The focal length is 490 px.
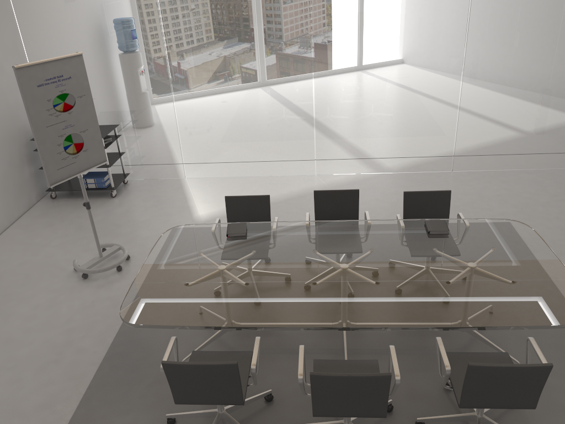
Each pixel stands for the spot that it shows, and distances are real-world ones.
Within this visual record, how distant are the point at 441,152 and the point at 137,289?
4717 millimetres

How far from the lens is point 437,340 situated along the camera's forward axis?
9.61 feet

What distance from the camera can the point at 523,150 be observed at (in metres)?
6.57

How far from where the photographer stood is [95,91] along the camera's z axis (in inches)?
259

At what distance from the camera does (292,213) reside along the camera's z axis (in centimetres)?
591

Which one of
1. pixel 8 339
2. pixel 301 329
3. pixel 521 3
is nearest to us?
pixel 301 329

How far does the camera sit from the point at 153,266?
3.69m

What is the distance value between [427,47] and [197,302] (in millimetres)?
4506

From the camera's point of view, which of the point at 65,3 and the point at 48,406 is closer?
the point at 48,406

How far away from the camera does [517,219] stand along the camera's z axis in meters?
5.48

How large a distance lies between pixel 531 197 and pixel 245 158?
3.71 metres

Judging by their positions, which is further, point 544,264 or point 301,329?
point 544,264

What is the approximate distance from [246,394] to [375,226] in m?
1.66

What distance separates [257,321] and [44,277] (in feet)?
9.70

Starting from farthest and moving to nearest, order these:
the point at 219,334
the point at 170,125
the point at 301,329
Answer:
the point at 170,125
the point at 219,334
the point at 301,329

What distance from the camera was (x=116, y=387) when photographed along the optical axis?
3.58 meters

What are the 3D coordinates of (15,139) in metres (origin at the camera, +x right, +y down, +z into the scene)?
(-3.37, -0.91, 6.18)

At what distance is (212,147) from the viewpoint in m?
6.83

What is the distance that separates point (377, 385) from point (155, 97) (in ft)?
17.0

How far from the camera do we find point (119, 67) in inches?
252

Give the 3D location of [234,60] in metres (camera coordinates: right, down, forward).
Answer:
(-0.62, -1.94, 6.27)

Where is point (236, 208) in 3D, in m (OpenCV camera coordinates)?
(-0.43, -0.03, 4.57)

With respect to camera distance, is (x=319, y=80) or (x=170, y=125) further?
(x=170, y=125)
